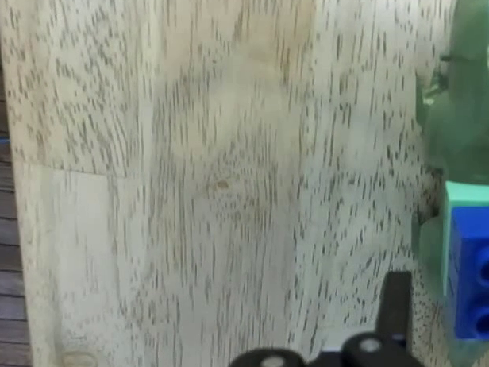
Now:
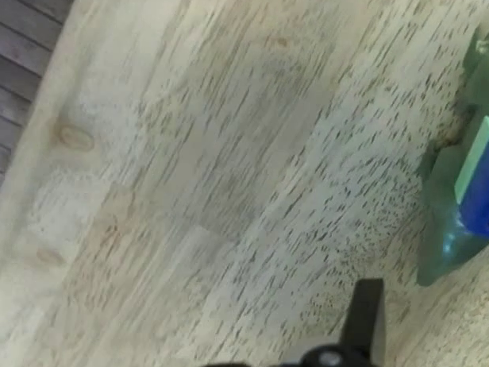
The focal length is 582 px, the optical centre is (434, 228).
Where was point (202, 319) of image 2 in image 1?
out of view
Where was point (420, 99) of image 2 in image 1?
[390, 177]
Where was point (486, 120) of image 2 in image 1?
[447, 188]
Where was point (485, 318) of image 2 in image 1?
out of view
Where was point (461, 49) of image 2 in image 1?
[409, 106]
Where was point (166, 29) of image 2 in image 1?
[108, 224]
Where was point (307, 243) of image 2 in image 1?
out of view
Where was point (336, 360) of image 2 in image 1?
on the gripper
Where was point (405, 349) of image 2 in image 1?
out of view
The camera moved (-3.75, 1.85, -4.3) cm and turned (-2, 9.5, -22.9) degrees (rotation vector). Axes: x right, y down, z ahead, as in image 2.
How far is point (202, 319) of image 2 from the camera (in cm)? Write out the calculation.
Same point in image 1: out of view, so can't triangulate
Depth by eye: about 31.6 cm
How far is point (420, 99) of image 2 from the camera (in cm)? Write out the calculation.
Same point in image 1: (390, 177)
Lens distortion: small
Corrected for the turn = (390, 177) rotated by (2, -9.5, 22.9) degrees = (321, 123)
Parallax in x = 321 - 420 = -99 px
Pixels from centre = 321 - 434 = -113 px
Depth = (focal length * move right - pixels from centre * move ahead) / parallax = (582 * (-3.75) - (-113) * (-4.3)) / (-99) = (-2182.5 - 485.9) / (-99) = -2668.4 / (-99) = 27.0 cm
